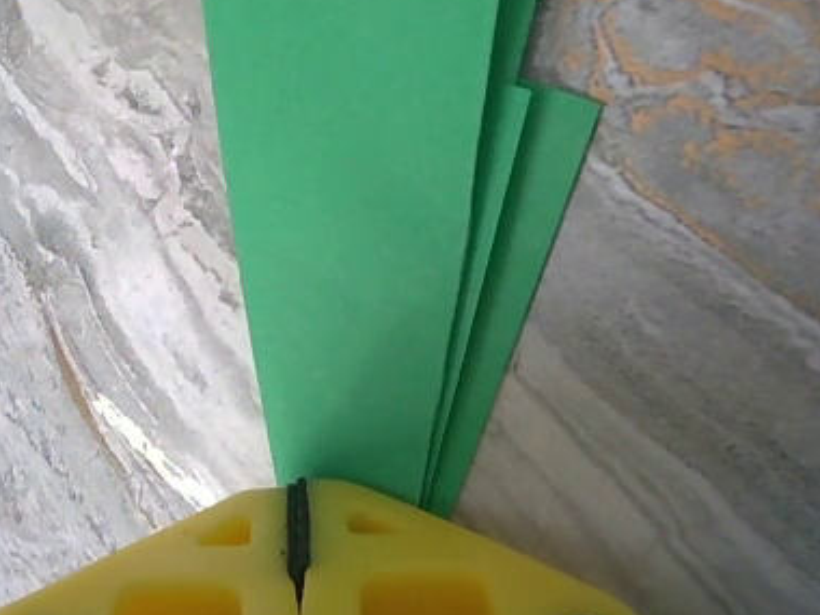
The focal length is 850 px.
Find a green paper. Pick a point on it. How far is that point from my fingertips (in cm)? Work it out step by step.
Where the fingertips would meet: pixel (299, 529), depth: about 9.3 cm
Green paper: pixel (557, 132), depth: about 7.3 cm
Ahead = object depth - fingertip depth = 7.3 - 9.3 = -2.0 cm
Right of the fingertips: about 2.2 cm
Down from the fingertips: about -4.2 cm
Total distance = sqrt(ahead^2 + right^2 + down^2) = sqrt((-2.0)^2 + 2.2^2 + (-4.2)^2) = 5.1 cm
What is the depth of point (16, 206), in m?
0.124
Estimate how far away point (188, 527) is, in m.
0.080
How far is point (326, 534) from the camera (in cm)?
7.8
